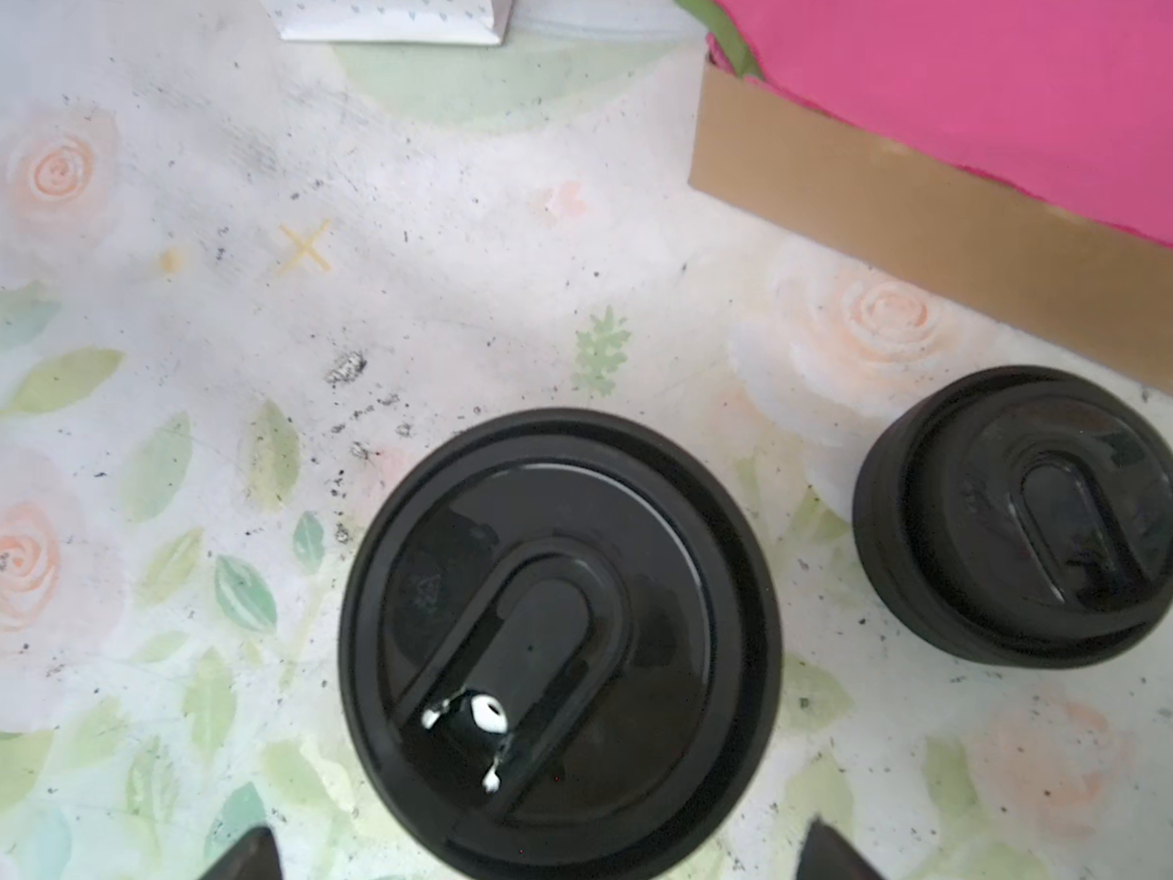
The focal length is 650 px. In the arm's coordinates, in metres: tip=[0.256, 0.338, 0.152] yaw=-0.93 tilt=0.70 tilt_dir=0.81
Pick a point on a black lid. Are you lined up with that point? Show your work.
Black lid: at (559, 639)
Going straight down, the gripper lands at: (557, 823)
Gap right in the picture ~ 0.000 m
Gap up in the picture ~ 0.029 m
Picture right, in the arm's axes = (cos(yaw), sin(yaw)) = (cos(-0.93), sin(-0.93)) = (0.598, -0.802)
Picture up, in the arm's axes = (-sin(yaw), cos(yaw)) = (0.802, 0.598)
Move = gap right * picture right + gap up * picture up = 0.000 * (0.598, -0.802) + 0.029 * (0.802, 0.598) = (0.023, 0.017) m
New position = tip + move = (0.256, 0.338) + (0.023, 0.017) = (0.279, 0.355) m
Distance to move = sqrt(0.023**2 + 0.017**2) = 0.029 m
Lined up (within 0.02 m)? 0.029 >= 0.02, so no
